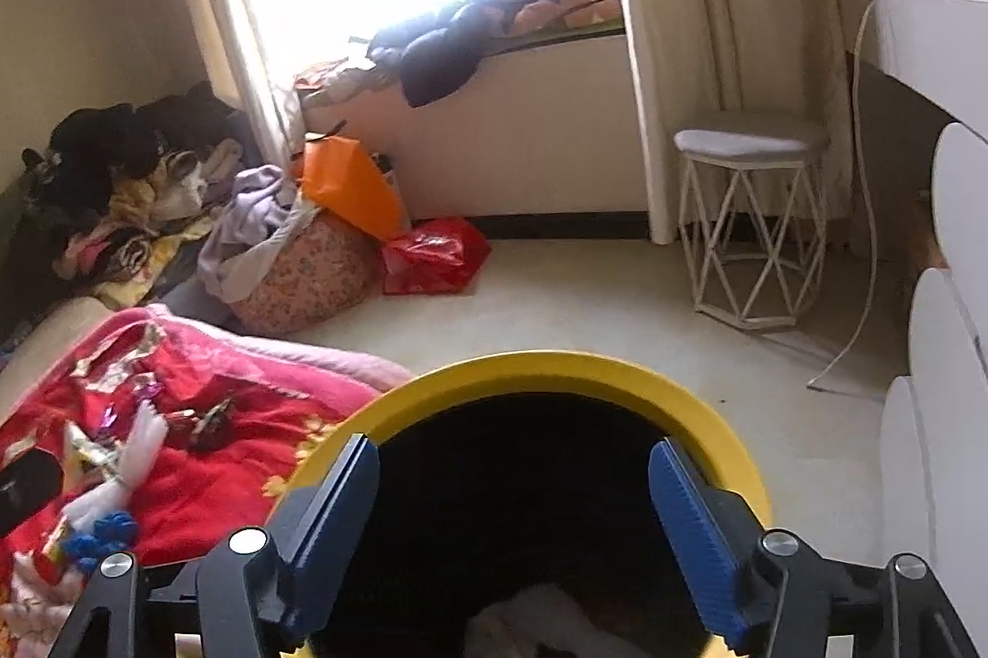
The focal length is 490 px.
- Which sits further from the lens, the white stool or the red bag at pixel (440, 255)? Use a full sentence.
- Between the red bag at pixel (440, 255) and the white stool, the one lying at greater depth is the red bag.
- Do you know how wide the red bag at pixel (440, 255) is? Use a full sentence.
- Measured across, the red bag at pixel (440, 255) comes to 36.2 centimeters.
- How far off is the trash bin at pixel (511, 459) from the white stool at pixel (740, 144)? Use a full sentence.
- The distance separating the white stool at pixel (740, 144) and the trash bin at pixel (511, 459) is roughly 79.1 centimeters.
